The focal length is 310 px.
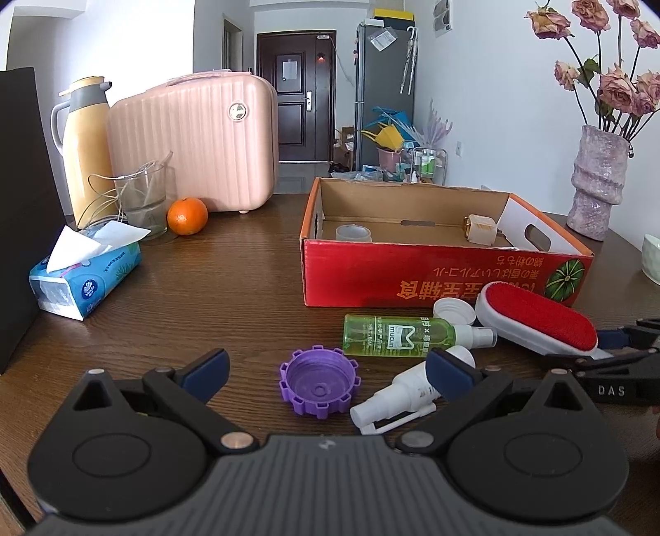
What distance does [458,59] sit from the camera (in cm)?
150.4

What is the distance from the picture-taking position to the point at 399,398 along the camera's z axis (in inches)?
7.08

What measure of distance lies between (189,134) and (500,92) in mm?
1434

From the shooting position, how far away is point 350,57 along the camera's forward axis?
3.69m

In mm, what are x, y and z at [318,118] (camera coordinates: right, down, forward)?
(-142, -2354, 4229)

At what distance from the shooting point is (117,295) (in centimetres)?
30.2

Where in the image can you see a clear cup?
[353, 233]

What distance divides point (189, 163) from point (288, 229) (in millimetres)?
202

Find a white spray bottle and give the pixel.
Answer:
(408, 390)

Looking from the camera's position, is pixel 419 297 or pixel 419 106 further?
pixel 419 106

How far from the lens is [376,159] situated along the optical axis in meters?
2.85

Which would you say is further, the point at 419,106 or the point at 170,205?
the point at 419,106

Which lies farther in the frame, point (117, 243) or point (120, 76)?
point (120, 76)

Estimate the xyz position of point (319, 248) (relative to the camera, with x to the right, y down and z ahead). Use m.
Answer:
(-0.007, -0.022, 0.259)

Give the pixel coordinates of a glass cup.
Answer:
[142,202]

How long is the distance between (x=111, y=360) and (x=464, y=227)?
0.49 m

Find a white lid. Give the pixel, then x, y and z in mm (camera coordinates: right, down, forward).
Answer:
(454, 311), at (115, 34, 264)

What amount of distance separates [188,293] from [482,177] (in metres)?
1.59

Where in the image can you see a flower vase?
[598, 181]

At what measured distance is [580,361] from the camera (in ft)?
0.55

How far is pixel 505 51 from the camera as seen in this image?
98.7cm

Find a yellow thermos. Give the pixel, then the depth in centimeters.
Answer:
[87, 144], 41.4 centimeters

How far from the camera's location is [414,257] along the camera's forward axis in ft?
0.85
